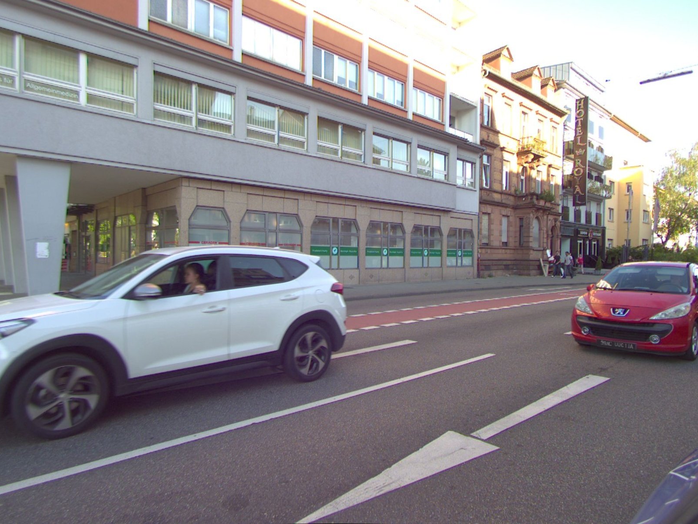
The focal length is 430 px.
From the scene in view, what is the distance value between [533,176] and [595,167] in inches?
520

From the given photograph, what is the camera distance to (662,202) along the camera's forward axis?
49159 mm

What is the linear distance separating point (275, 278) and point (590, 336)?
5433mm

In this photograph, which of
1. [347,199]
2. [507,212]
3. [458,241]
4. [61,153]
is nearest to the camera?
[61,153]

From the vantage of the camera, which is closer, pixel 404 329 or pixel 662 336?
pixel 662 336

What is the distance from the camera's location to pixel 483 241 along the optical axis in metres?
28.5

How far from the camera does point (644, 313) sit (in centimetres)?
681

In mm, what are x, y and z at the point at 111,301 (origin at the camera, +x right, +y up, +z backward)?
(-2227, -360, -4000)

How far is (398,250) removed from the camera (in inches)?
897

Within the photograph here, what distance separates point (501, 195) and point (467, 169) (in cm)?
394

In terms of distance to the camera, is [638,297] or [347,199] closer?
[638,297]

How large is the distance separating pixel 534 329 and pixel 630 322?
2.50 meters

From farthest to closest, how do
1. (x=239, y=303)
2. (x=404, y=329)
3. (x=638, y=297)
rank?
(x=404, y=329) > (x=638, y=297) > (x=239, y=303)

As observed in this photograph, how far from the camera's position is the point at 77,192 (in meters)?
19.4

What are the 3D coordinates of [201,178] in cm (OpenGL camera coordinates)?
(-526, 286, -1526)

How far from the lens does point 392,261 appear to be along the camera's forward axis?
22.5 meters

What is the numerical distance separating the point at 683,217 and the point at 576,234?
57.6ft

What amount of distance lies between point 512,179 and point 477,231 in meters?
5.95

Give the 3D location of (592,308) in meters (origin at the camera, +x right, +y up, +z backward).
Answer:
(4.21, -0.77, -7.65)

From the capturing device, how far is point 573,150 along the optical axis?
36.7m

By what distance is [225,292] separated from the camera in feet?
15.5

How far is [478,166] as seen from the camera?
27.6m

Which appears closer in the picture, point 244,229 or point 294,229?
point 244,229
